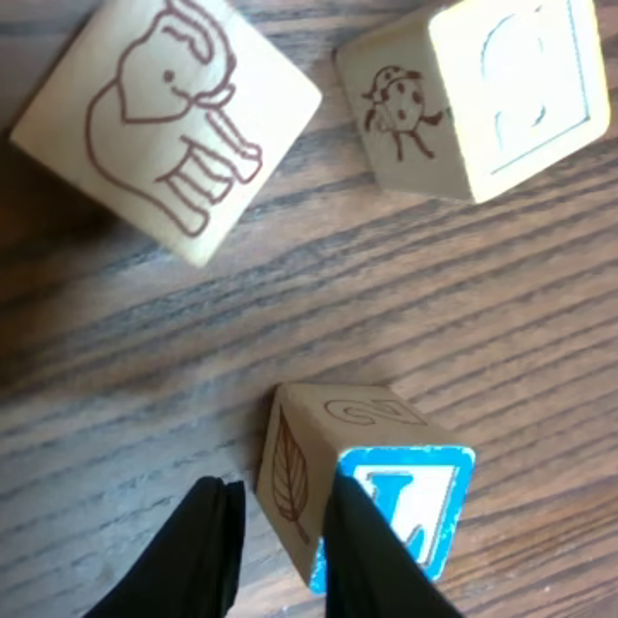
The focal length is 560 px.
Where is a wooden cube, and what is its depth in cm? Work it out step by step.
Location: (172, 109)
Edge pixels: (74, 41), (268, 177)
Span in the image = √((268 - 74)² + (177 - 41)²) = 237 px
Actual span ≈ 2.9 cm
Distance = focal length × actual span / span in the image = 560 × 2.9 / 237 = 6.9 cm
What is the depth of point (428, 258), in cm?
12.8
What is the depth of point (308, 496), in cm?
10.5
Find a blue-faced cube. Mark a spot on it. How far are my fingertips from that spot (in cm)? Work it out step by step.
Where the fingertips would meet: pixel (259, 507), depth ≈ 9.5 cm
Blue-faced cube: pixel (349, 430), depth ≈ 10.5 cm
Ahead = object depth - fingertip depth = 10.5 - 9.5 = 1.0 cm
Right of the fingertips ≈ 1.7 cm
Down from the fingertips ≈ -1.1 cm
Straight-line distance = √(ahead² + right² + down²) = √(1.0² + 1.7² + (-1.1)²) = 2.3 cm
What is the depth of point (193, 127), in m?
0.07
